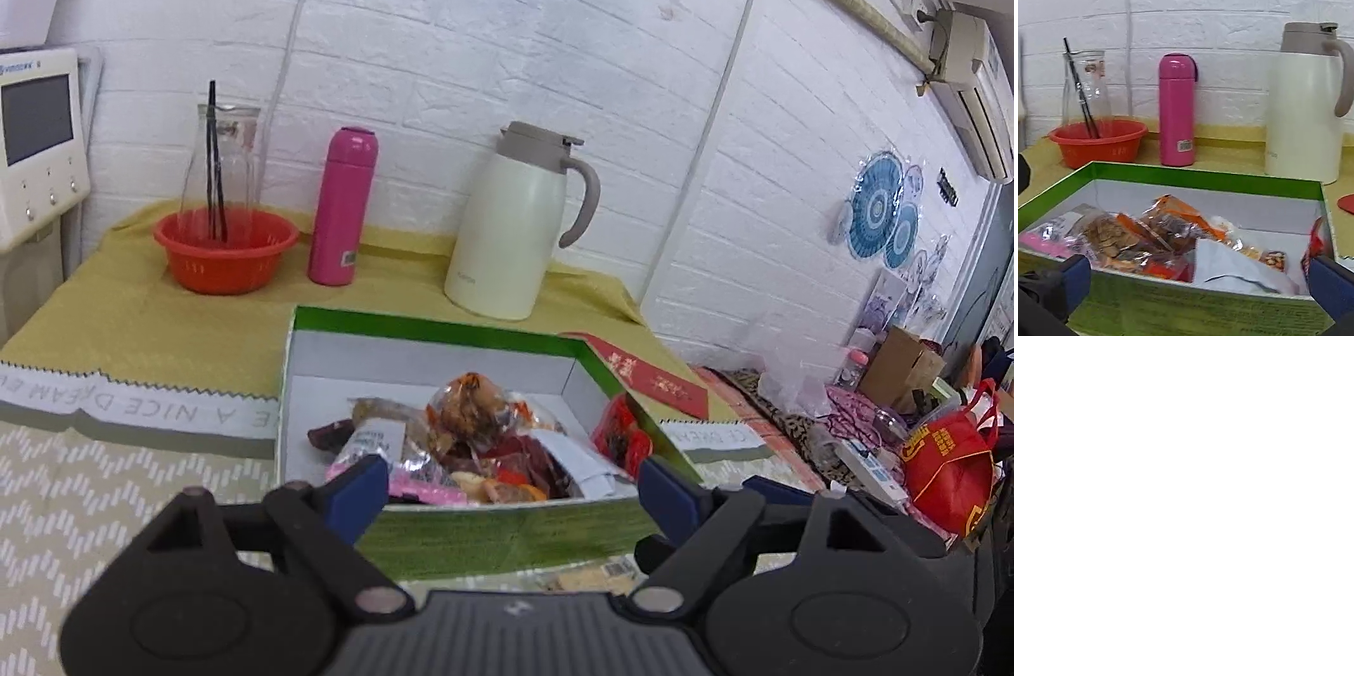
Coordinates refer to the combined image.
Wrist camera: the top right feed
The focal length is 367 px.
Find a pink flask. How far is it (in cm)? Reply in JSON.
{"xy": [1178, 109], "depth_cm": 64.9}
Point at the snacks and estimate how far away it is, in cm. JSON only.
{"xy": [1151, 237], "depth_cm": 31.7}
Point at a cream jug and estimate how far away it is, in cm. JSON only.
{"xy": [1306, 104], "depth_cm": 55.4}
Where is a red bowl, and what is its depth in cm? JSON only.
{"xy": [1097, 141], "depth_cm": 59.4}
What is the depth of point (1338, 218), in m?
0.467
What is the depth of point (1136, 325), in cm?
24.3
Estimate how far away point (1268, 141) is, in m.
0.629
